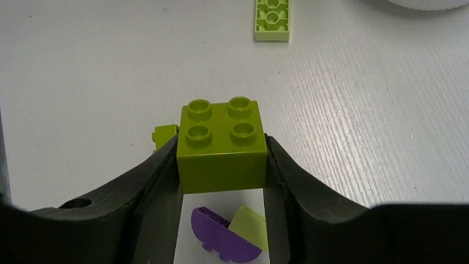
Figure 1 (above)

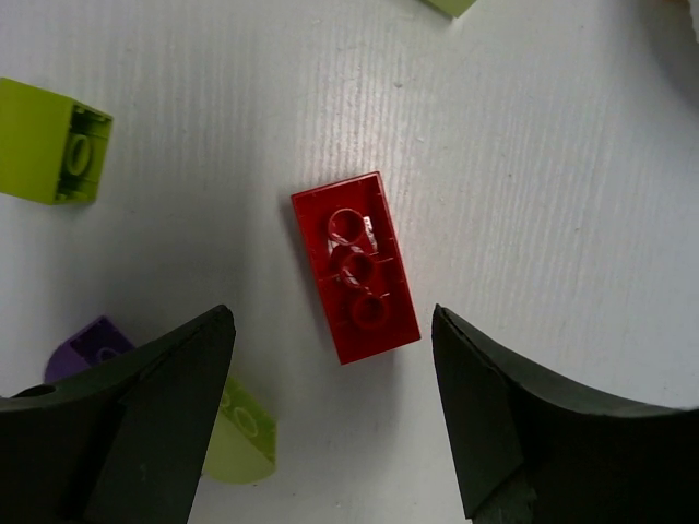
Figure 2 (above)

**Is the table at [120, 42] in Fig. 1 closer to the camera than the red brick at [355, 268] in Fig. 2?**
No

